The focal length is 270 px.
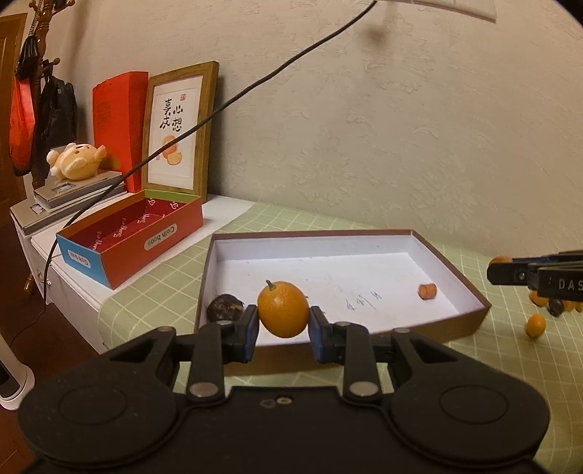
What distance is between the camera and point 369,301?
1.094ft

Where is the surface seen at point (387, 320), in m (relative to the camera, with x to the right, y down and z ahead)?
(0.122, 0.087, 0.303)

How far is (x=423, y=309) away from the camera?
0.319 meters

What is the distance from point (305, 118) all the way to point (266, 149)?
0.119 m

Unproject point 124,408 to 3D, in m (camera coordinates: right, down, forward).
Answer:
(-0.038, 0.037, 0.047)

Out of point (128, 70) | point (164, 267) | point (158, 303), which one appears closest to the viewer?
point (158, 303)

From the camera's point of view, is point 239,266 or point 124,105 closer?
point 239,266

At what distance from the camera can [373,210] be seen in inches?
21.75

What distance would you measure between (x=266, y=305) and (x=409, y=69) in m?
0.508

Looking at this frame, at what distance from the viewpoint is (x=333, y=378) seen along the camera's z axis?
234mm

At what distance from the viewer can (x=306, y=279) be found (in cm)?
37.3

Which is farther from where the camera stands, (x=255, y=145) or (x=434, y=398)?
(x=255, y=145)

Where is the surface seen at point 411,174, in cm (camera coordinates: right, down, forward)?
(25.0, -14.5, 48.6)

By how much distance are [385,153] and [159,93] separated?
60.8 centimetres

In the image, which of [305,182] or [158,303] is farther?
[305,182]

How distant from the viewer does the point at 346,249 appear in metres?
0.427

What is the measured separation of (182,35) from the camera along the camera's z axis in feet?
1.778

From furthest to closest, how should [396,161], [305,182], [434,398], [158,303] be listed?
[305,182] → [396,161] → [158,303] → [434,398]

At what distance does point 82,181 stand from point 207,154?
42.2cm

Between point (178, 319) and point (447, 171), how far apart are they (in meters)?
0.524

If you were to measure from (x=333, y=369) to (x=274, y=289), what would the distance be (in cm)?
14.3

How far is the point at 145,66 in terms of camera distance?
0.634 meters

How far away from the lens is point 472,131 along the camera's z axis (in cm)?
39.3
